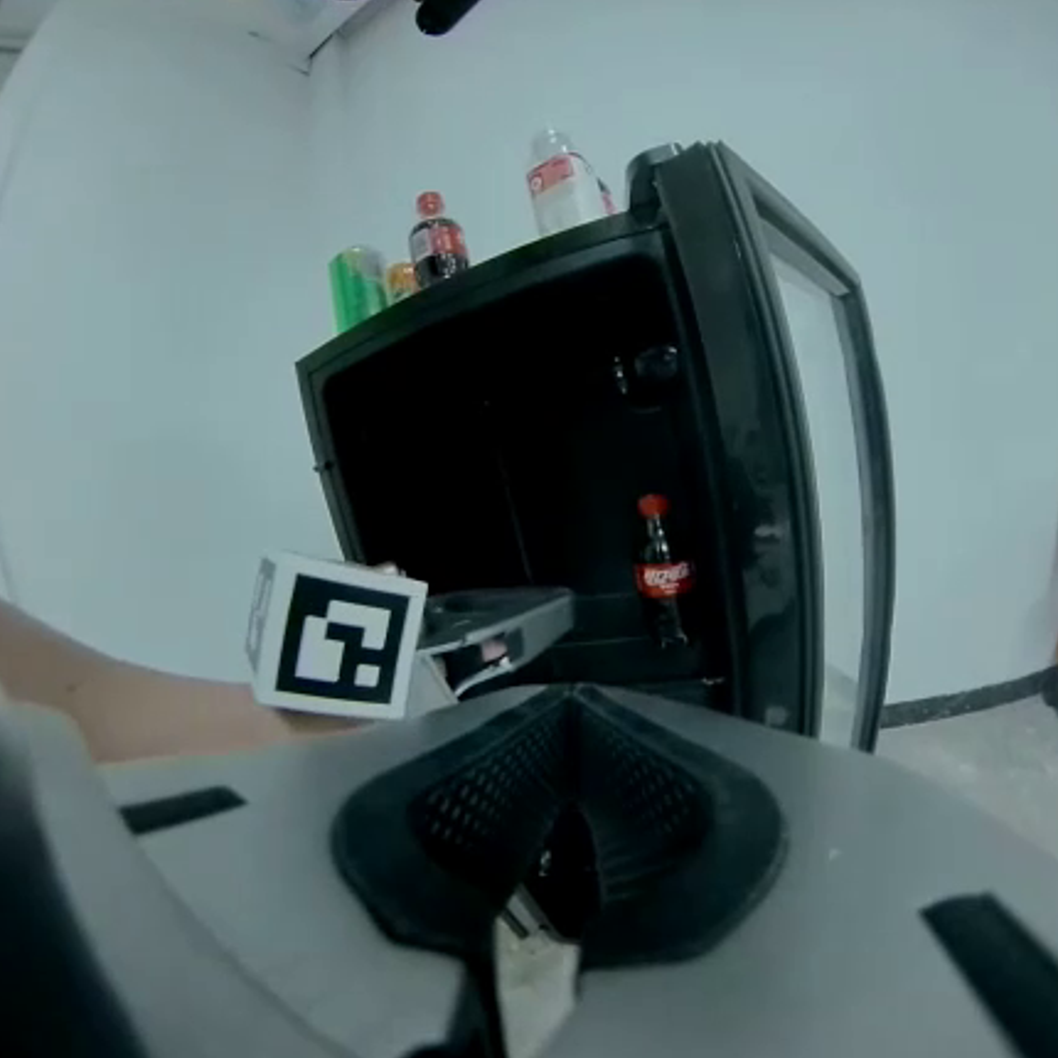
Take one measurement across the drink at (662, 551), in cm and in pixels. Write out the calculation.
Actual size ≈ 14.5 cm
Edges: (655, 494), (674, 643)
Size in pixels = √((674 − 655)² + (643 − 494)²) = 150 px
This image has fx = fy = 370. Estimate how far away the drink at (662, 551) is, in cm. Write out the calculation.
Distance = focal length × actual size ÷ size in pixels = 370 × 14.5 ÷ 150 = 35.8 cm
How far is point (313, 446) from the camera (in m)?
0.314
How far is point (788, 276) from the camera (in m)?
0.237
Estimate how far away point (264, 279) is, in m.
0.726
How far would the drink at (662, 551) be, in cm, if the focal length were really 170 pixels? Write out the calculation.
Distance = focal length × actual size ÷ size in pixels = 170 × 14.5 ÷ 150 = 16.4 cm
